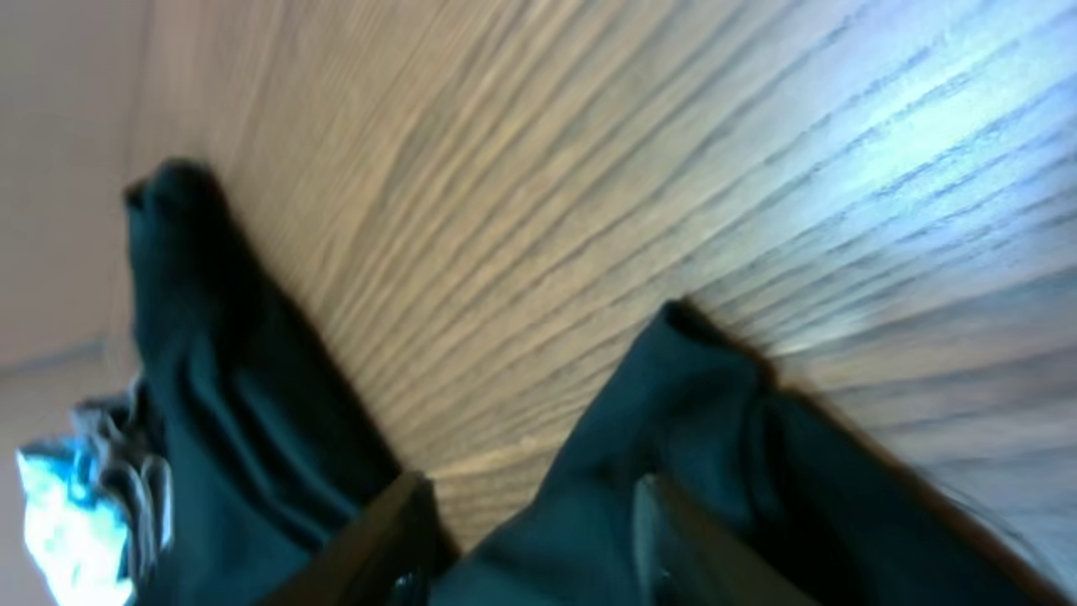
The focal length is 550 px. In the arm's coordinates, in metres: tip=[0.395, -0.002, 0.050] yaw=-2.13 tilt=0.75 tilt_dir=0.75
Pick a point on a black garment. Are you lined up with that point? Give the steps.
Black garment: at (278, 455)
Where the gripper would land, going straight down: (684, 402)
Error right in the image: about -0.203 m
Error up in the image: about -0.086 m
Image right, in the arm's axes = (cos(yaw), sin(yaw)) = (cos(-2.13), sin(-2.13)) = (-0.531, -0.848)
Image up, in the arm's axes = (-sin(yaw), cos(yaw)) = (0.848, -0.531)
Move = error right * image right + error up * image up = -0.203 * (-0.531, -0.848) + (-0.086) * (0.848, -0.531) = (0.035, 0.218) m
Goal = tip + move = (0.395, -0.002) + (0.035, 0.218) = (0.430, 0.216) m
Distance to move = sqrt(0.035^2 + 0.218^2) = 0.221 m
Lined up (within 0.02 m)? 0.221 >= 0.02, so no
